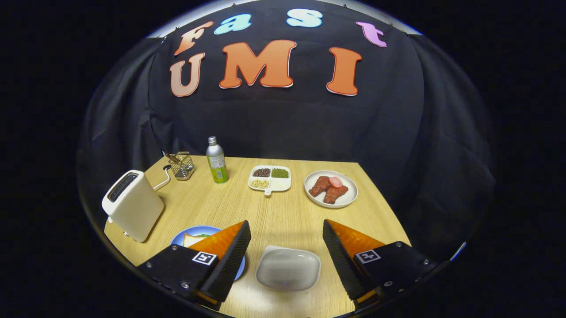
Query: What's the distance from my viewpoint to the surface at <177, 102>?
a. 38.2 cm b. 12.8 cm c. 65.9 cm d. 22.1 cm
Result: c.
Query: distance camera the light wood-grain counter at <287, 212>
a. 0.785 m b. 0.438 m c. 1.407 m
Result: b.
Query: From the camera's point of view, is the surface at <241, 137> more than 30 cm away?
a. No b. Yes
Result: b.
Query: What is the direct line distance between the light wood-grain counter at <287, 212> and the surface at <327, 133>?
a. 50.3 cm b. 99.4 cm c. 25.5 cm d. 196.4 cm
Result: a.
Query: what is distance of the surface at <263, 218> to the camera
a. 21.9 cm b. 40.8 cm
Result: b.
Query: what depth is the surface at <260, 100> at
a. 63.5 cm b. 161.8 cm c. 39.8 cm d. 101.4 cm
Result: a.
